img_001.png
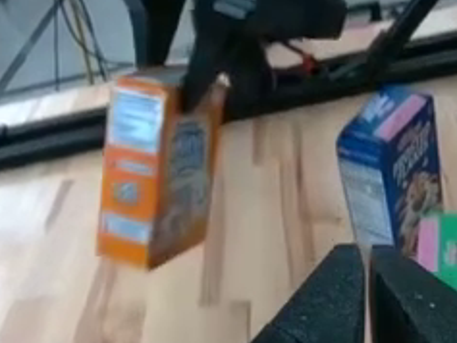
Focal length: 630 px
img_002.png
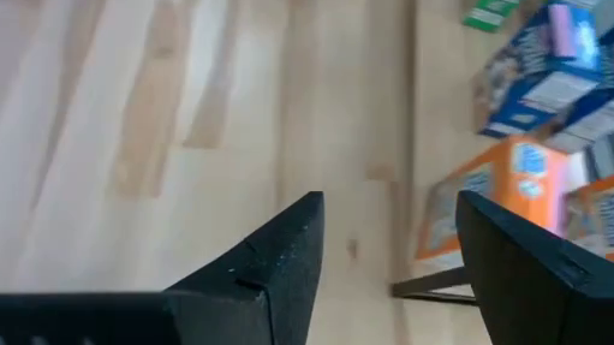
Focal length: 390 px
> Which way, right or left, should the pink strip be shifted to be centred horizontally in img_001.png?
left
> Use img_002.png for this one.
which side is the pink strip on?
right
